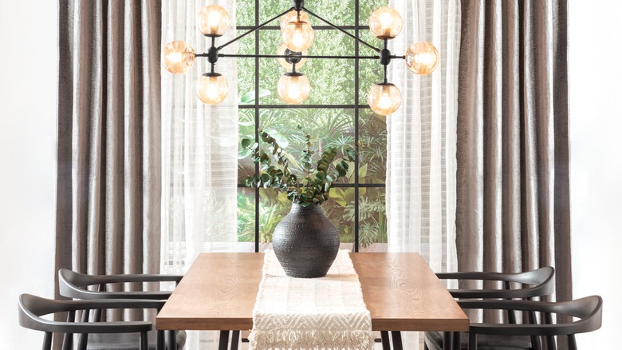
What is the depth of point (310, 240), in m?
2.412
